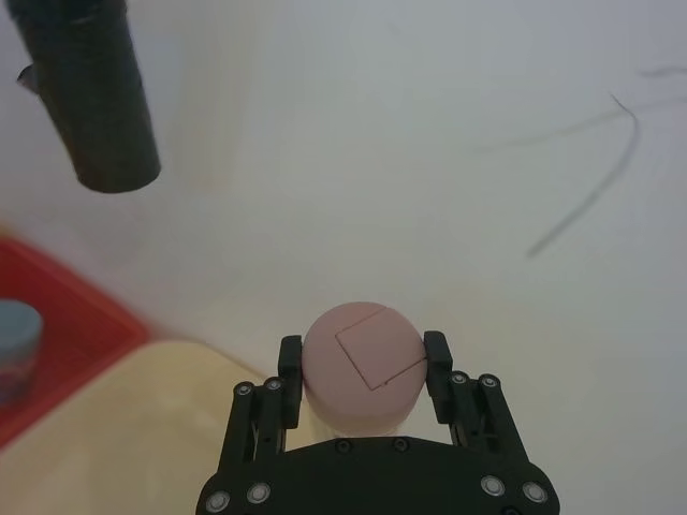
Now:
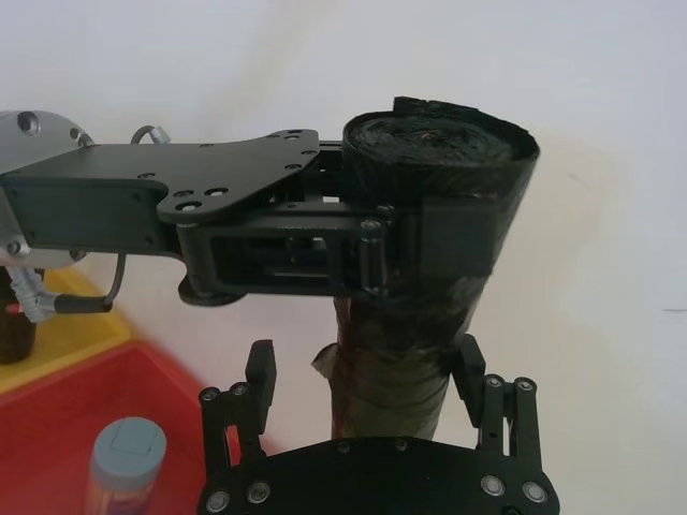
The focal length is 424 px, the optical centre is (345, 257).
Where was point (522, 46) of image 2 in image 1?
out of view
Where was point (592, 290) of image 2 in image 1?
[422, 131]
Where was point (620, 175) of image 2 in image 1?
[439, 21]
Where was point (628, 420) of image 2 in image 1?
[454, 243]
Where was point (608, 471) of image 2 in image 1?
[441, 289]
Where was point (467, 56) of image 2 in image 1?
out of view
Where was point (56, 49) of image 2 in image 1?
out of view
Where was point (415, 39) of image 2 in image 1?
out of view
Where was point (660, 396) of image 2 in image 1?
[475, 218]
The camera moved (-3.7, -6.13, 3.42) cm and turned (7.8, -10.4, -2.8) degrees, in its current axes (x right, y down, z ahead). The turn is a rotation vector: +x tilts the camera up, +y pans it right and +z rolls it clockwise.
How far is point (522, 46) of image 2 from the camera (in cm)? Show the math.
Same point in image 1: out of view, so can't triangulate
Depth by eye ≈ 23.2 cm
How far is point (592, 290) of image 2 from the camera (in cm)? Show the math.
Same point in image 1: (422, 131)
Lens distortion: small
Without the rotation = (422, 131) rotated by (-7.8, 10.4, 2.8) degrees = (506, 193)
Parallax in y = 193 - 290 = -97 px
Pixels from centre = 193 - 257 = -64 px
Depth = (focal length * move down - pixels from centre * move ahead) / parallax = (424 * (-6.13) - (-64) * 3.42) / (-97) = (-2599.12 - (-218.88)) / (-97) = -2380.24 / (-97) = 24.5 cm
